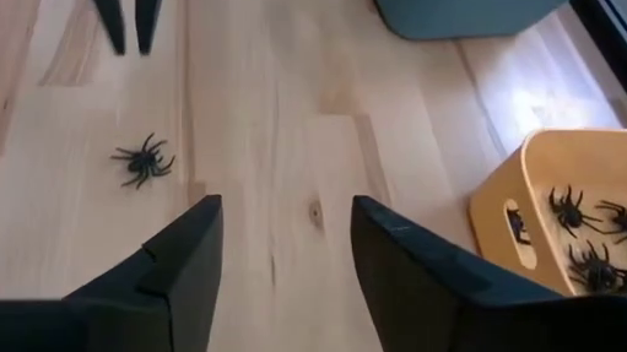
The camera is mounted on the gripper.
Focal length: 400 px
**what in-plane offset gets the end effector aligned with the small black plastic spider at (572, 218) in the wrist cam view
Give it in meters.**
right by 0.185 / down by 0.071

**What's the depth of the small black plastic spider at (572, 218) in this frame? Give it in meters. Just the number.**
0.245

